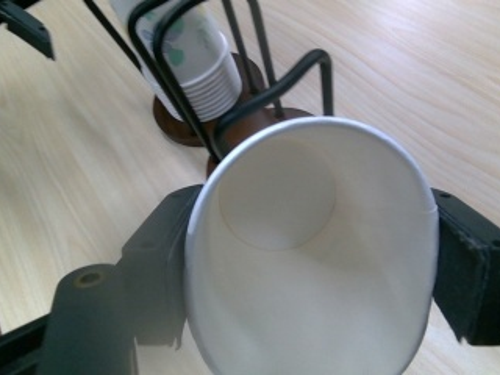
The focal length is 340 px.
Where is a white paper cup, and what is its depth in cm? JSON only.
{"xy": [311, 238], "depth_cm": 15.5}
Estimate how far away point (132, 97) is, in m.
0.344
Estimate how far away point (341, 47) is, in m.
0.325
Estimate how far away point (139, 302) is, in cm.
6.7
